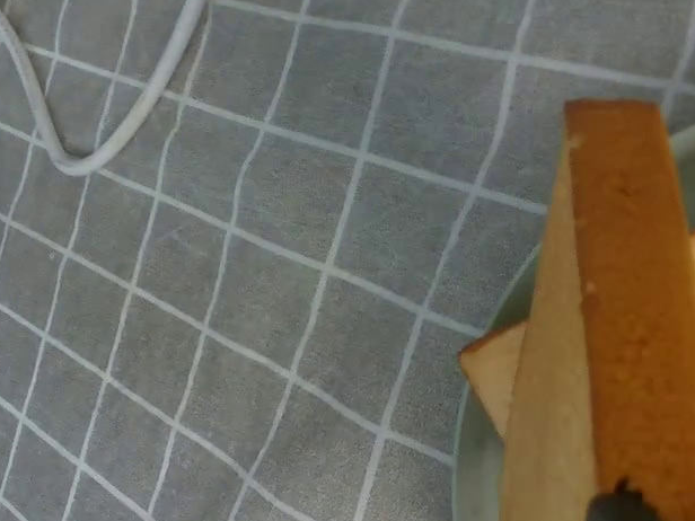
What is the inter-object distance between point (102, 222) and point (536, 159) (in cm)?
17.8

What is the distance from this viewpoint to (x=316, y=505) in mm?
308

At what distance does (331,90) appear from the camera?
32.4 centimetres

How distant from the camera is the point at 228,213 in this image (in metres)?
0.34

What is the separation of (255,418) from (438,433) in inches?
2.67

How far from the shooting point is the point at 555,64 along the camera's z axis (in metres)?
0.28

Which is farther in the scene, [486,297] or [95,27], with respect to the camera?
[95,27]

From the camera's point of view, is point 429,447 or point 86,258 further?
point 86,258

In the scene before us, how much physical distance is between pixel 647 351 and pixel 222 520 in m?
0.23

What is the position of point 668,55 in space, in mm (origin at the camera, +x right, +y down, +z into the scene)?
(78, -50, 262)

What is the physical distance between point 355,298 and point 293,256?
28mm

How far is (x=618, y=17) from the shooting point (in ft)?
0.89

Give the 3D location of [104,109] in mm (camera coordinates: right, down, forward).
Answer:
(-93, -58, 391)

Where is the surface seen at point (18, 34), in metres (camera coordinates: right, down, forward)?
(-0.141, -0.097, 0.436)

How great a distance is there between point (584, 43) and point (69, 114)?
0.22m

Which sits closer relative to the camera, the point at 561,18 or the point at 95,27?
the point at 561,18

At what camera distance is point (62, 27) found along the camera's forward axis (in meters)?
0.41

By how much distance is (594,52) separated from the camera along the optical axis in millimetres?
274

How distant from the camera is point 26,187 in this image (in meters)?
0.42

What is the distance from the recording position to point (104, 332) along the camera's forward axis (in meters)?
0.38

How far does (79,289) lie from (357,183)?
13.4 centimetres
